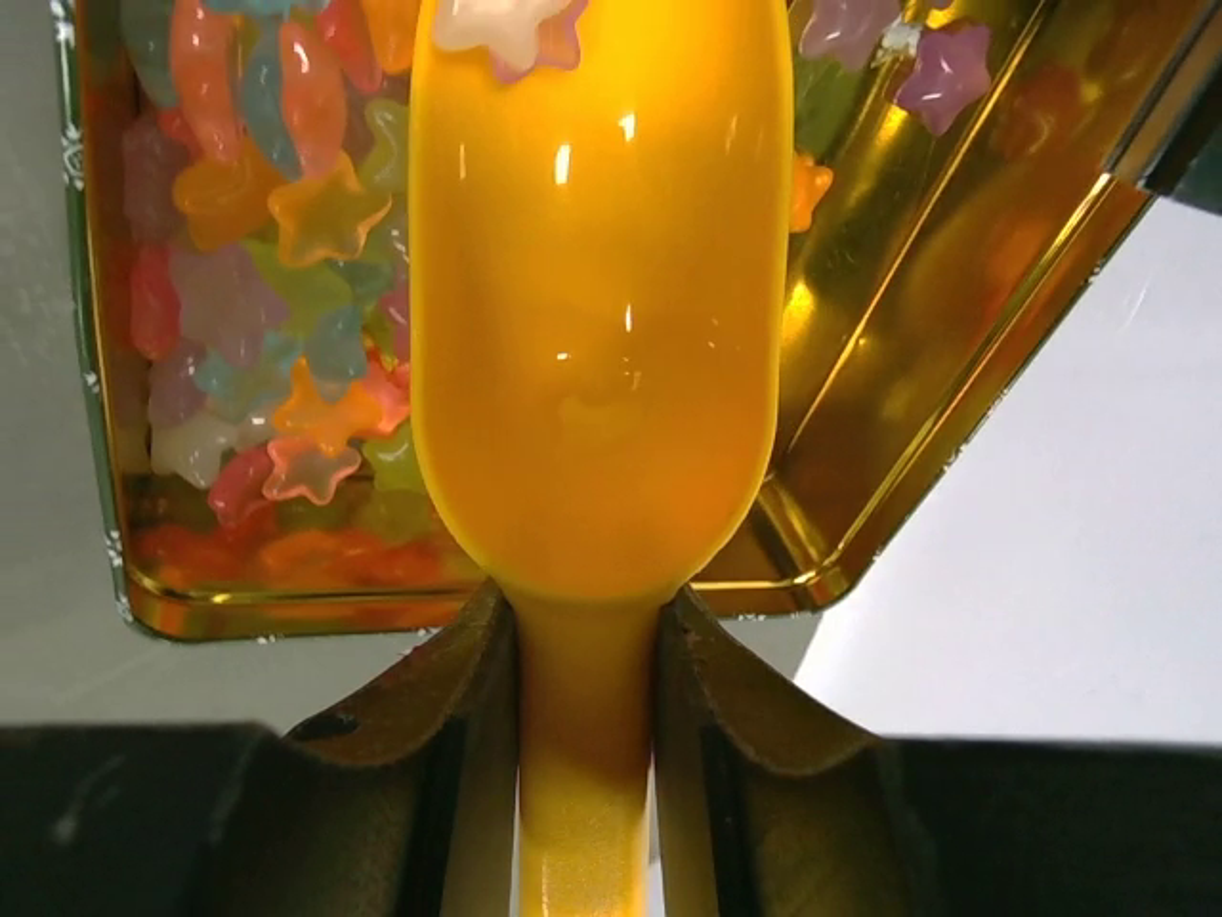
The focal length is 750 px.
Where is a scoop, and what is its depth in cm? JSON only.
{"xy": [600, 205], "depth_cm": 10.4}
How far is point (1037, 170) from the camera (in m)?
0.15
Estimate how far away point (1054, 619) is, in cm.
45.9
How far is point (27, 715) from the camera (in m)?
0.23
